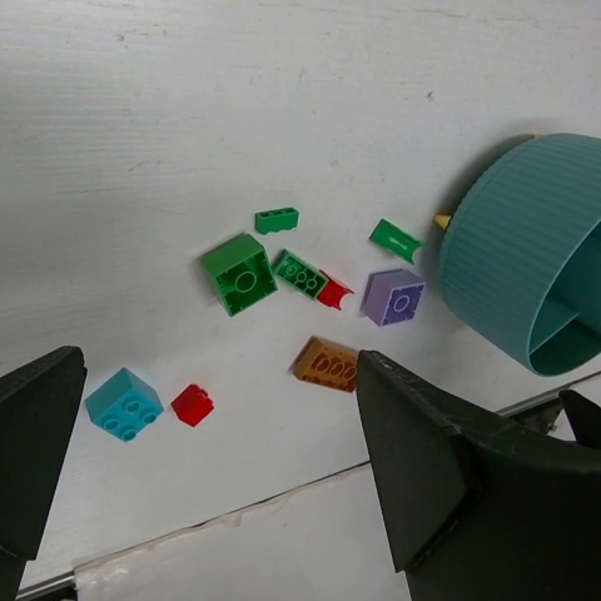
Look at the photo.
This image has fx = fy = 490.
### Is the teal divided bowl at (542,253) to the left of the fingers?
No

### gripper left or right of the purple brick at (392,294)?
Left

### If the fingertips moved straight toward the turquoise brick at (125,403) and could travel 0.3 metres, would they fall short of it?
No

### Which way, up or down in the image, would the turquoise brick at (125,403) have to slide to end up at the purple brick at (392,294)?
Up

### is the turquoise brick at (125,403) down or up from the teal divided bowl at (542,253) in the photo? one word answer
Down

